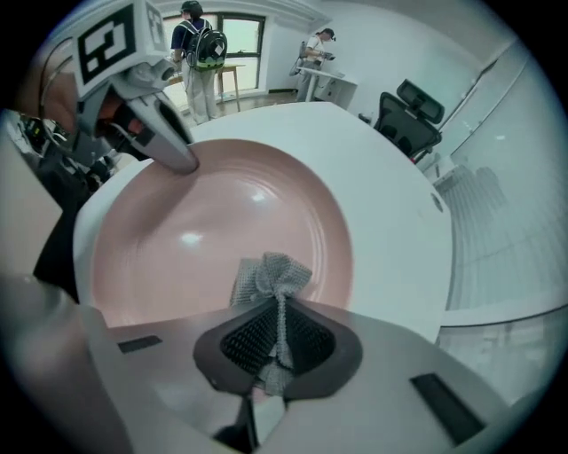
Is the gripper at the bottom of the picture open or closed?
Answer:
Closed on a grey cloth
3.5 inches — is the plate at pixel (x=186, y=239) closer than that to the camera?
Answer:
No.
How far is the spot at (x=291, y=285) from the plate at pixel (x=186, y=239) in inches? Leave out the unit.
Answer:
4.6
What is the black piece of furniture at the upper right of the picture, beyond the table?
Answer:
It is an office chair with a headrest.
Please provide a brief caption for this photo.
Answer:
Gripper holding a grey cloth over a pink dish
